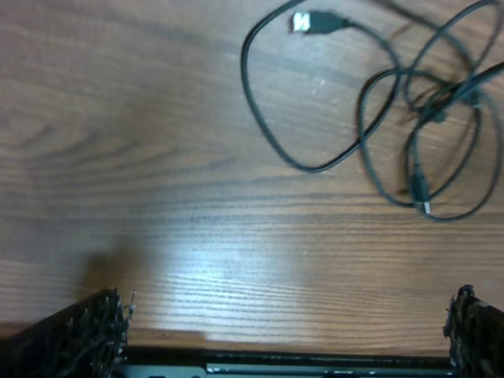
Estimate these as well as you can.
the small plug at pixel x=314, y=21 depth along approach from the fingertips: 8.7 inches
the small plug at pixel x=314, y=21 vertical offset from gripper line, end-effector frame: up 2.9 inches
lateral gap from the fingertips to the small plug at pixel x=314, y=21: right 0.7 inches
